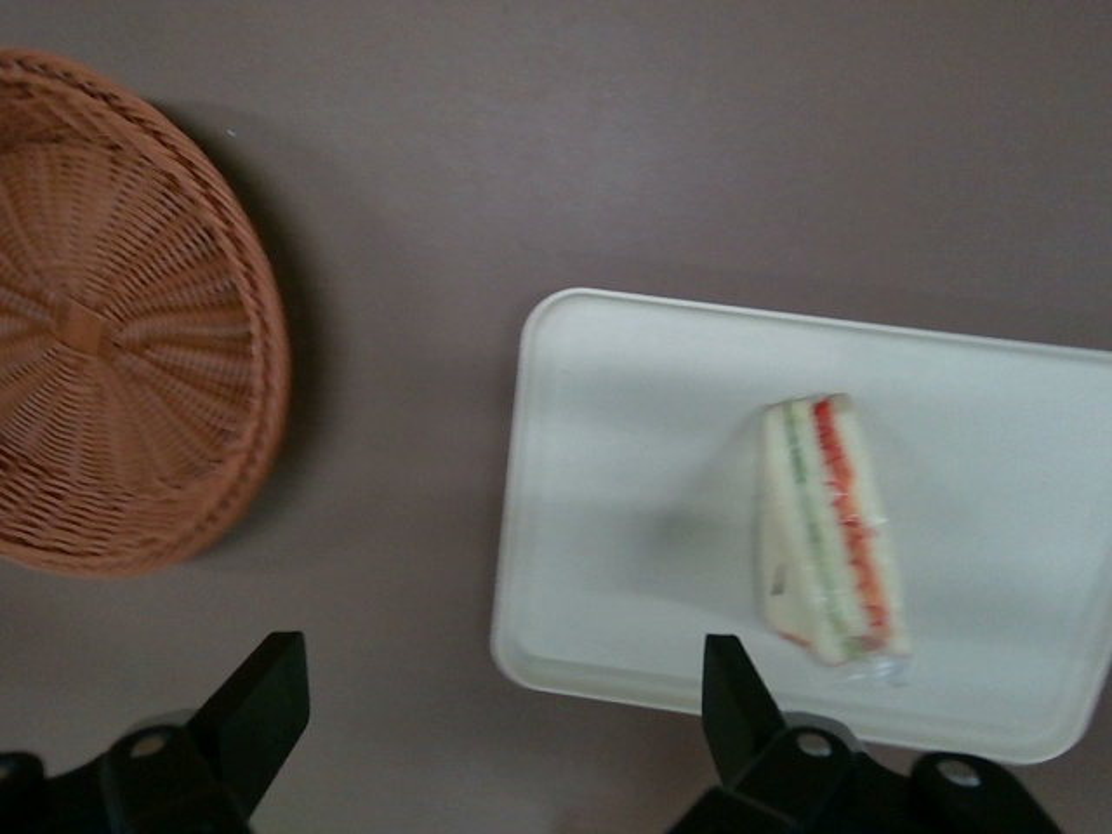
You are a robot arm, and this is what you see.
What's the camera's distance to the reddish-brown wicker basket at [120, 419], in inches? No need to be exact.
17
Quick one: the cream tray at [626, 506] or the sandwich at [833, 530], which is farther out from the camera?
cream tray
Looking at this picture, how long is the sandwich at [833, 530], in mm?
148
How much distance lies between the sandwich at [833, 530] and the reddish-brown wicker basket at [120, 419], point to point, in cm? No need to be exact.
43
